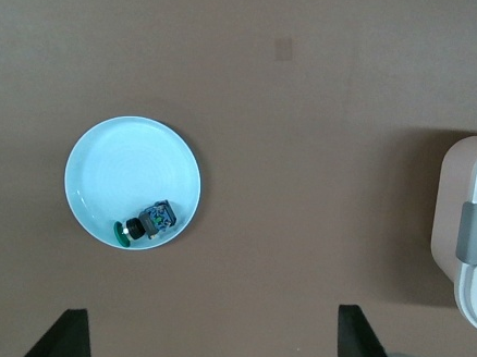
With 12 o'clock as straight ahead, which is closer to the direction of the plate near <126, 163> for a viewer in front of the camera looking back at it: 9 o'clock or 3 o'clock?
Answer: 3 o'clock.
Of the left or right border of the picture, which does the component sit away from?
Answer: Right.
